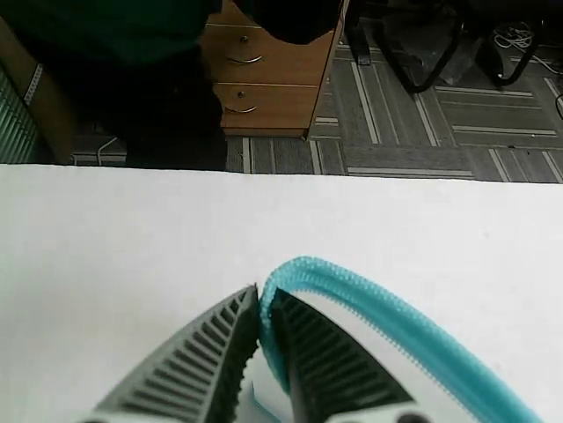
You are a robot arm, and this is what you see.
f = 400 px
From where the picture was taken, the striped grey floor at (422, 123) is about 1588 mm away.
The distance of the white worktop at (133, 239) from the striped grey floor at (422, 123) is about 1490 mm.
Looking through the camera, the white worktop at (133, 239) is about 312 mm away.
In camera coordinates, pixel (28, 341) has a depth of 269 mm.
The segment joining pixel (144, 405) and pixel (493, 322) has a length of 317 mm.
